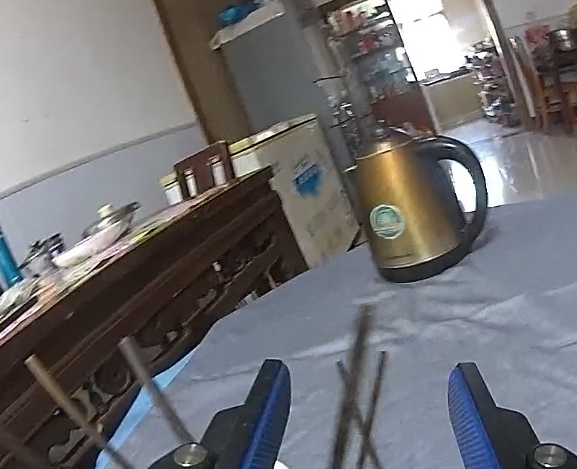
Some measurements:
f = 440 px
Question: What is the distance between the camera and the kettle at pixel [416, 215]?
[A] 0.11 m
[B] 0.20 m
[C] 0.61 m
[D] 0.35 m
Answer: C

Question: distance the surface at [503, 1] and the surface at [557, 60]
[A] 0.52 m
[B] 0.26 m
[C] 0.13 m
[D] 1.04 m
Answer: D

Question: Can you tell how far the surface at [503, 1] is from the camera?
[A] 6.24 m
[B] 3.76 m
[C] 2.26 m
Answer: B

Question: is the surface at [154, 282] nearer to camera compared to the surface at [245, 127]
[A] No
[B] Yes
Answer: B

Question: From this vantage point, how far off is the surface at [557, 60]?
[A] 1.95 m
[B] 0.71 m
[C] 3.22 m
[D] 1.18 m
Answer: C

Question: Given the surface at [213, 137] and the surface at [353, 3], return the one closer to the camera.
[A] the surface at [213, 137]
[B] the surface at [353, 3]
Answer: A

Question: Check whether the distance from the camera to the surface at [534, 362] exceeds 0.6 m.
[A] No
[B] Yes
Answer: A

